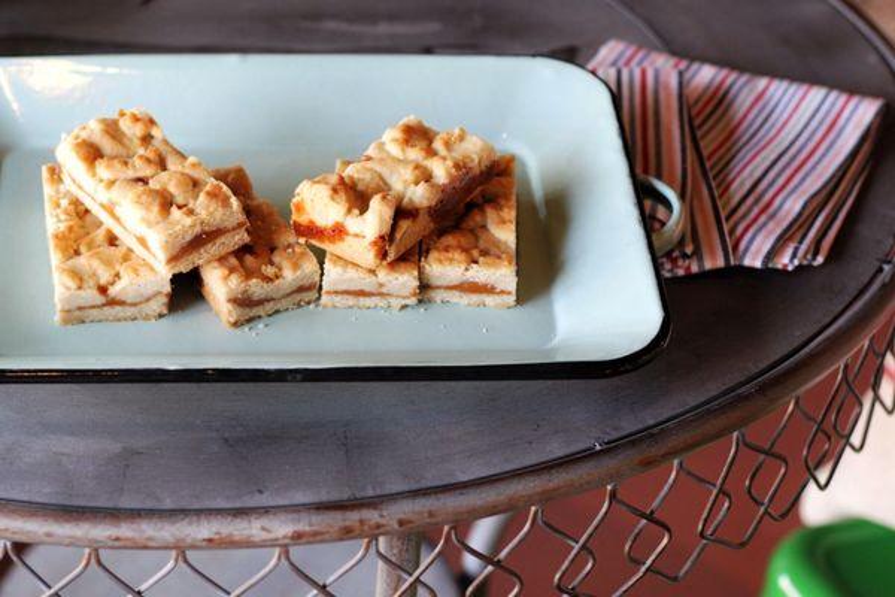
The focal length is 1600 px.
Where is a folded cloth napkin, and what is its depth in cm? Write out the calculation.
Pixel: (743, 157)
Opposite edges: (588, 67), (848, 211)
Apparent span = sqrt((848 - 588)^2 + (211 - 67)^2) = 297 px
True span ≈ 20.0 cm
Depth = focal length * true span / apparent span = 1600 * 20.0 / 297 = 107.7 cm
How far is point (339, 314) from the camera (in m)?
0.948
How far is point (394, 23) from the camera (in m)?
1.181
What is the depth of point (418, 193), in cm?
93.3
